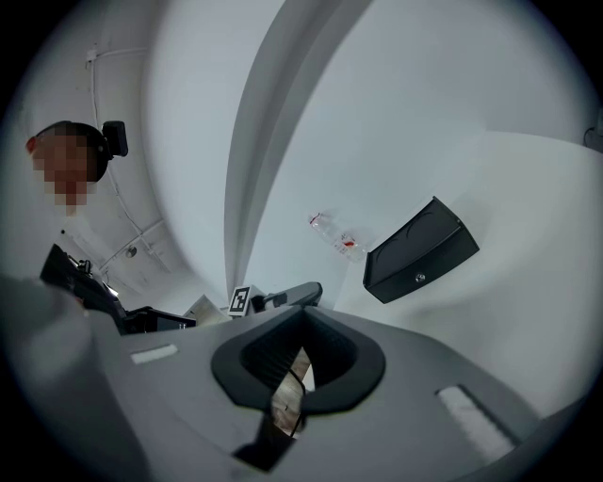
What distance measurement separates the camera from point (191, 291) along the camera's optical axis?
254.3 cm

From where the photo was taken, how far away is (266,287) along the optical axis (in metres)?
1.429

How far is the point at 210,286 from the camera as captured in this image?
8.127 ft

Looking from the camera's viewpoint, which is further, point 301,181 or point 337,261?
point 337,261

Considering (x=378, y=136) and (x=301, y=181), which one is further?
(x=301, y=181)

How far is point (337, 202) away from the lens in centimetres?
58.7

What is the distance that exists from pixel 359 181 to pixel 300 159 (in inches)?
10.04

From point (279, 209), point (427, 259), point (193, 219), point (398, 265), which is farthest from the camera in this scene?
point (193, 219)

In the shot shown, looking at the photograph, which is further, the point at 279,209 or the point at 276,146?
the point at 279,209

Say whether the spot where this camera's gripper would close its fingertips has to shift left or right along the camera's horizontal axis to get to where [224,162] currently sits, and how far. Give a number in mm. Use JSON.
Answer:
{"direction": "left", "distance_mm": 323}

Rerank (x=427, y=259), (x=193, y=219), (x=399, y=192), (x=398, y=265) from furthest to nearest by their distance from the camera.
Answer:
(x=193, y=219) → (x=399, y=192) → (x=398, y=265) → (x=427, y=259)

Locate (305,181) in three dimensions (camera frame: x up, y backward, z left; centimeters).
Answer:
(24.9, -59.0, -1.1)

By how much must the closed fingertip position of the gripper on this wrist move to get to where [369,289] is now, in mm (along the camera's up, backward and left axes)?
(-67, -201, -164)

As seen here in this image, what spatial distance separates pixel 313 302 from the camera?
0.224 metres

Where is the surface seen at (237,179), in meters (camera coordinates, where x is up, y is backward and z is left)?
(0.292, -0.633, 0.321)

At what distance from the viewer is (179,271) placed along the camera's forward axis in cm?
255.3

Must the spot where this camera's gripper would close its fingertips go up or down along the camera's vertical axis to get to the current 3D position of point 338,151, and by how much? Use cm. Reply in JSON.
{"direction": "up", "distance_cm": 37.3}

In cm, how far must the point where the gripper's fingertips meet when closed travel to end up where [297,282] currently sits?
103.2

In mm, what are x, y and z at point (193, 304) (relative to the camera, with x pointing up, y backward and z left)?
(-1429, -2465, 2370)

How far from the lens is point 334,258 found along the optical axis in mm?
779

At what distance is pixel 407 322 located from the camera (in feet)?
0.724

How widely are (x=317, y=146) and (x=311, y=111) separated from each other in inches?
5.20

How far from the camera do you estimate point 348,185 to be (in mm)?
527

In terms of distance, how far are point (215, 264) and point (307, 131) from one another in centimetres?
146.7

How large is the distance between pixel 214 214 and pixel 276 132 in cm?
59.3

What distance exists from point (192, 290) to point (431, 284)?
12.168 feet

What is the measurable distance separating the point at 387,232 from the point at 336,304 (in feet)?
1.177
